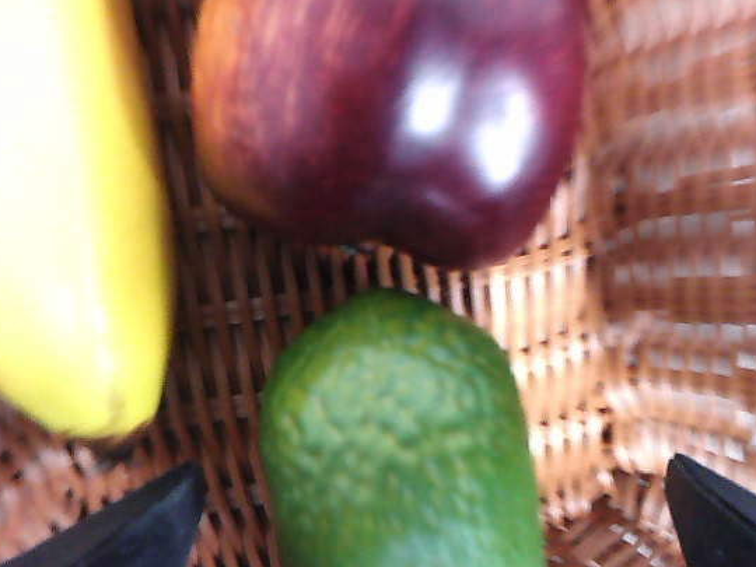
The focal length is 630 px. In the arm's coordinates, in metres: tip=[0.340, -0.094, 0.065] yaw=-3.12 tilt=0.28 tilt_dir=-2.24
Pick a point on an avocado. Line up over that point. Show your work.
Avocado: at (398, 476)
Spot straight below the gripper: (442, 475)
Offset right in the image ~ -0.012 m
Offset up in the image ~ 0.008 m
Image right, in the arm's axes = (cos(yaw), sin(yaw)) = (cos(-3.12), sin(-3.12)) = (-1.000, -0.022)
Image up, in the arm's axes = (-sin(yaw), cos(yaw)) = (0.022, -1.000)
Move = offset right * image right + offset up * image up = -0.012 * (-1.000, -0.022) + 0.008 * (0.022, -1.000) = (0.012, -0.008) m
New position = tip + move = (0.340, -0.094) + (0.012, -0.008) = (0.352, -0.102) m
Length of the move = sqrt(0.012**2 + (-0.008)**2) = 0.014 m
Already lined up (within 0.02 m)? 0.014 < 0.02, so yes
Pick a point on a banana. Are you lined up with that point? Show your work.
Banana: at (63, 209)
Spot straight below the gripper: (442, 475)
Offset right in the image ~ -0.061 m
Offset up in the image ~ 0.050 m
Image right, in the arm's axes = (cos(yaw), sin(yaw)) = (cos(-3.12), sin(-3.12)) = (-1.000, -0.022)
Image up, in the arm's axes = (-sin(yaw), cos(yaw)) = (0.022, -1.000)
Move = offset right * image right + offset up * image up = -0.061 * (-1.000, -0.022) + 0.050 * (0.022, -1.000) = (0.062, -0.049) m
New position = tip + move = (0.340, -0.094) + (0.062, -0.049) = (0.402, -0.143) m
Length of the move = sqrt(0.062**2 + (-0.049)**2) = 0.079 m
Lined up (within 0.02 m)? 0.079 >= 0.02, so no
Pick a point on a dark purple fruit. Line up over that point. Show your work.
Dark purple fruit: at (398, 112)
Spot straight below the gripper: (442, 475)
Offset right in the image ~ -0.011 m
Offset up in the image ~ 0.063 m
Image right, in the arm's axes = (cos(yaw), sin(yaw)) = (cos(-3.12), sin(-3.12)) = (-1.000, -0.022)
Image up, in the arm's axes = (-sin(yaw), cos(yaw)) = (0.022, -1.000)
Move = offset right * image right + offset up * image up = -0.011 * (-1.000, -0.022) + 0.063 * (0.022, -1.000) = (0.012, -0.063) m
New position = tip + move = (0.340, -0.094) + (0.012, -0.063) = (0.352, -0.157) m
Length of the move = sqrt(0.012**2 + (-0.063)**2) = 0.064 m
Already lined up (within 0.02 m)? 0.064 >= 0.02, so no
